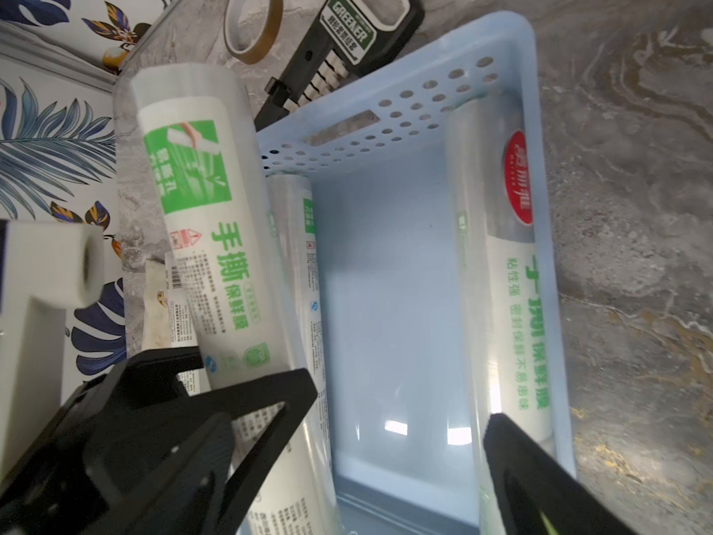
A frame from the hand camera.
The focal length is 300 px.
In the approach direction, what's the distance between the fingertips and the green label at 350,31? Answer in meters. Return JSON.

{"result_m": 0.260}

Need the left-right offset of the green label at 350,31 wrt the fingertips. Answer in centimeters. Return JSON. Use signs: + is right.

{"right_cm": -1.5}

